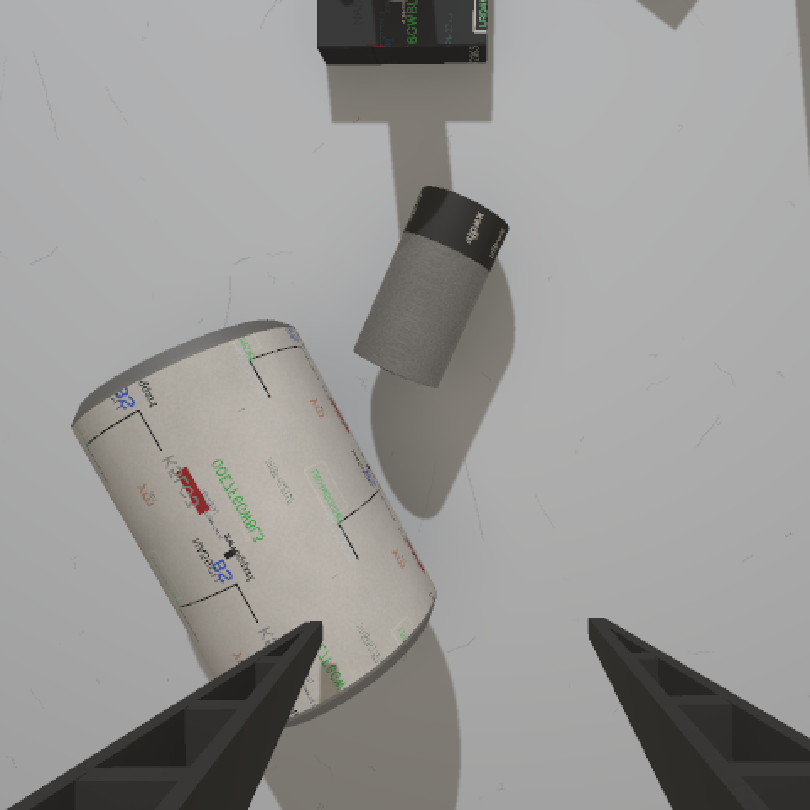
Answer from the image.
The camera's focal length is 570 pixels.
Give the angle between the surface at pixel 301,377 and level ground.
75 degrees.
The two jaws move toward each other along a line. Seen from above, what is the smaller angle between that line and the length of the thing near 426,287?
65 degrees.
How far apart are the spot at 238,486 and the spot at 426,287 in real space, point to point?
3.3 inches.
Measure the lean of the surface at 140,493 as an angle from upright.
70 degrees.
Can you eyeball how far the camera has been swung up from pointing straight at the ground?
9 degrees.
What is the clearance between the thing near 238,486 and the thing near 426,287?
0.5 inches.
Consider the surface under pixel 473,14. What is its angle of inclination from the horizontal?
0 degrees.
